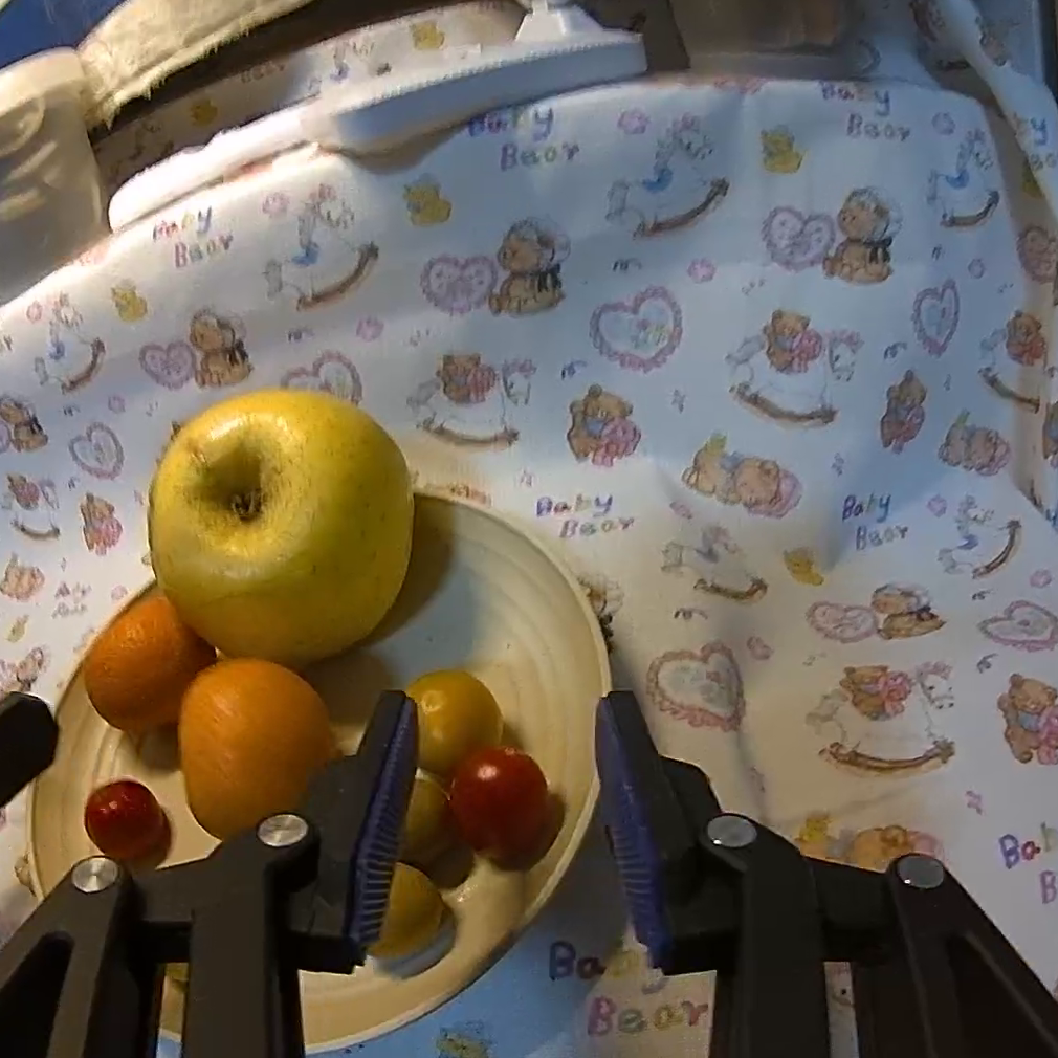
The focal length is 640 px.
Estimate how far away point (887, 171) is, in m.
0.182
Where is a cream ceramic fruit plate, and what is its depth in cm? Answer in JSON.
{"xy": [486, 599], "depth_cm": 20.6}
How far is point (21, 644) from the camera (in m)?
0.265
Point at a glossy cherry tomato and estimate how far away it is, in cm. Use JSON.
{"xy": [498, 789], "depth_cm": 13.7}
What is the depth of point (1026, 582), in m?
0.194
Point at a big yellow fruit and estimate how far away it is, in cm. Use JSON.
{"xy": [283, 501], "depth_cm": 16.7}
